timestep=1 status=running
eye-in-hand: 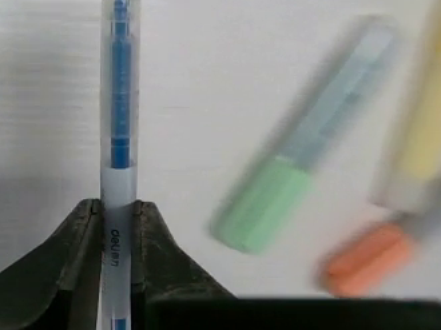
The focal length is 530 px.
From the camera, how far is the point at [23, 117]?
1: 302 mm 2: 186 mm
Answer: 2
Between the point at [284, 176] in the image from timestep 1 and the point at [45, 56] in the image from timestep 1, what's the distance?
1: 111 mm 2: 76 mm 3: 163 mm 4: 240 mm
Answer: 1
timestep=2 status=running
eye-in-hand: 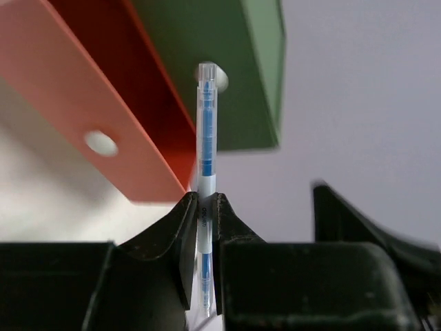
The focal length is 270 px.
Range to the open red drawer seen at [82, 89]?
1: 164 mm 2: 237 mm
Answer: 1
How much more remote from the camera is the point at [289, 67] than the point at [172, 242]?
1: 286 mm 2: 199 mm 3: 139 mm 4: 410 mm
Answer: 4
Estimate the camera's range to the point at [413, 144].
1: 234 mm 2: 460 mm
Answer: 2
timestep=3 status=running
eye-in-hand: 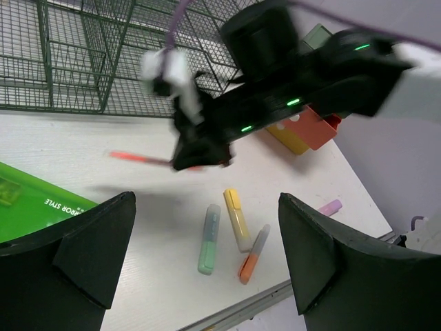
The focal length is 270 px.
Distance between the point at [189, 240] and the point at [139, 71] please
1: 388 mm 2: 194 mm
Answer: 1
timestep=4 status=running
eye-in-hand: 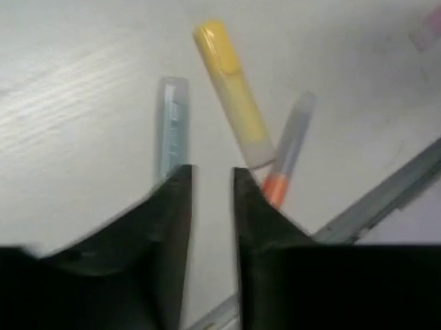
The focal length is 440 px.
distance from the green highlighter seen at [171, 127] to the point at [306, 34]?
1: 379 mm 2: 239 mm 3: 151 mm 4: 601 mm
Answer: 3
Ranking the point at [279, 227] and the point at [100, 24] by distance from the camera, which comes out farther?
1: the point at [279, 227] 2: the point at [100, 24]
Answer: 2
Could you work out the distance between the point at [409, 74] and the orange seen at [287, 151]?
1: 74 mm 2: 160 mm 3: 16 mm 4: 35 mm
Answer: 2
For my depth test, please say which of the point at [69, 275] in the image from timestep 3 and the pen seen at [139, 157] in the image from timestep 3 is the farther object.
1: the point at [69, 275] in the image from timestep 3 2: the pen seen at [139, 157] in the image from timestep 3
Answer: 2
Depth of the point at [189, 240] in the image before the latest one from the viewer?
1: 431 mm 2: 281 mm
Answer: 1
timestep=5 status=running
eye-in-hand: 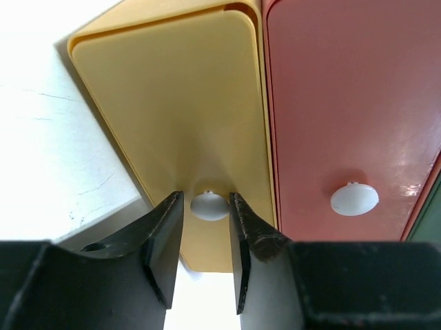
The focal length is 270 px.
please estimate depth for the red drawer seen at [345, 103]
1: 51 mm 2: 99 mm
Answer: 2
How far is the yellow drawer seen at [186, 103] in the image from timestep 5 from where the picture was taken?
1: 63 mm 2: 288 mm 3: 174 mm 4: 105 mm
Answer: 4
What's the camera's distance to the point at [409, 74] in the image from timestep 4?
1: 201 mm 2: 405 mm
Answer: 2
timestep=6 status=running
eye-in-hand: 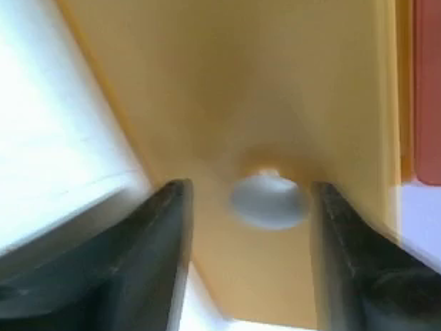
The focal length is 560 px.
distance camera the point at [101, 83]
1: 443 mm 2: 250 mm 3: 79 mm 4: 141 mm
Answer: 4
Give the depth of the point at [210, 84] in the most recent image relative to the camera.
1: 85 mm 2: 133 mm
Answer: 2
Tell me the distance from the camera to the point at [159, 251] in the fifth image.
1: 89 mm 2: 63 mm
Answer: 1
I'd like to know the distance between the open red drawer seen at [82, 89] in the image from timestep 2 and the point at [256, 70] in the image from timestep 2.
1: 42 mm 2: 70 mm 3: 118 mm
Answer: 3
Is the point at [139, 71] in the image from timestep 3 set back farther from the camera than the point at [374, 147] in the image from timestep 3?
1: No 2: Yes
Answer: 1
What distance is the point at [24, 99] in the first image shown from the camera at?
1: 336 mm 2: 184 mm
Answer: 2
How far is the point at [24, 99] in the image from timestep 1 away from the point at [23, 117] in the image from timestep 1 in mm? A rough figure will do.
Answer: 7 mm.
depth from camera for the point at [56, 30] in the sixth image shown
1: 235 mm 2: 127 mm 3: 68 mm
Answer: 2
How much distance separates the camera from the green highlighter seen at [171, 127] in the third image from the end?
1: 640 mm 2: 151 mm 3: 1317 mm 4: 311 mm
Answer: 4
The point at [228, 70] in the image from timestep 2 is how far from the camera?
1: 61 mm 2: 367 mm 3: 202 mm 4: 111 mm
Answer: 3
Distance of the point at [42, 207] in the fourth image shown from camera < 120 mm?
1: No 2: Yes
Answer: 1
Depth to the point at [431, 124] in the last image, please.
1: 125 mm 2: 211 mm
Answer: 2
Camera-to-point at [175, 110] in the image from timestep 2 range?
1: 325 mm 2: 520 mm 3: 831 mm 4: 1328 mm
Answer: 1
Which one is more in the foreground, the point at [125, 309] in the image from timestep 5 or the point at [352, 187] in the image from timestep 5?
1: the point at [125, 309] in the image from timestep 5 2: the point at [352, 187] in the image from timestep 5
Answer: 1
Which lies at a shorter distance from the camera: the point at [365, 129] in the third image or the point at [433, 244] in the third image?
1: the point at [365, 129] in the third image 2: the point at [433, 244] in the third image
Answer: 2
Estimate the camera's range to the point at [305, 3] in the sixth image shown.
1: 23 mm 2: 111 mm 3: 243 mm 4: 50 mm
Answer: 2
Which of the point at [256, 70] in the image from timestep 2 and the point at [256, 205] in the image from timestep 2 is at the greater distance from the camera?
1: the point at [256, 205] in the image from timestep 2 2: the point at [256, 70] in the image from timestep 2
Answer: 1
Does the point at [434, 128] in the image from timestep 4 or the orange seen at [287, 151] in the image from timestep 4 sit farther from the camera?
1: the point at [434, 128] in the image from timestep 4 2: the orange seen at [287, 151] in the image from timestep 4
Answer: 1
